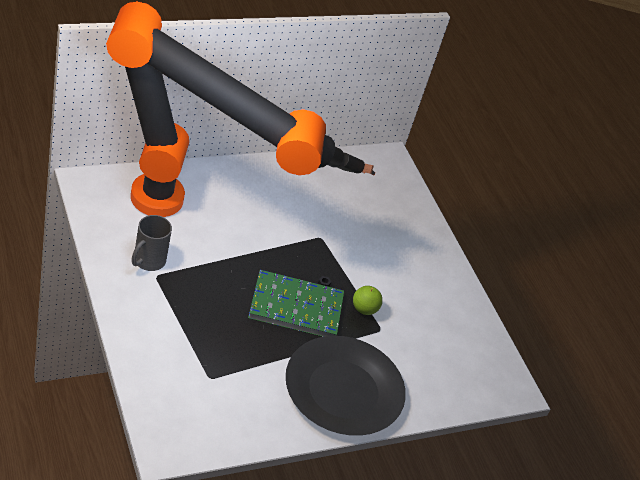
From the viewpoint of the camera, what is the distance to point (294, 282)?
8.976 ft

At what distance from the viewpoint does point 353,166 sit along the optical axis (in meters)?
2.631

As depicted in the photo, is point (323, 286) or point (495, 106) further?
point (495, 106)

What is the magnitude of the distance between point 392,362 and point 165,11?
8.720 feet

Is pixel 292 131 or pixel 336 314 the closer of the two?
pixel 292 131

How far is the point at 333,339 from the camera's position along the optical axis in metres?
2.642

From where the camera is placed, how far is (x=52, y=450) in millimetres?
3309

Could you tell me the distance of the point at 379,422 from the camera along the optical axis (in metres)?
2.514

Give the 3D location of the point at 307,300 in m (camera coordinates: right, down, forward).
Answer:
(-0.029, 0.139, 2.705)

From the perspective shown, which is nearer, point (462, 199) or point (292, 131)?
point (292, 131)

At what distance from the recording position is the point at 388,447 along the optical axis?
3564 mm

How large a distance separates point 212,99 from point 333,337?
595 millimetres

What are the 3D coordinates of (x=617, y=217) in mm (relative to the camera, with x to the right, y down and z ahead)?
(1151, -87, 4553)

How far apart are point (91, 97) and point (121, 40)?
0.294 metres

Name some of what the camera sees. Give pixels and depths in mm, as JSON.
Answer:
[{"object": "plate", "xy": [345, 385], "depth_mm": 2579}]

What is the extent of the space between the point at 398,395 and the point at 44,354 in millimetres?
1251

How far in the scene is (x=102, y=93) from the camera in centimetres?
273.4

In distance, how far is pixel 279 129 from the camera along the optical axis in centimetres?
251.4
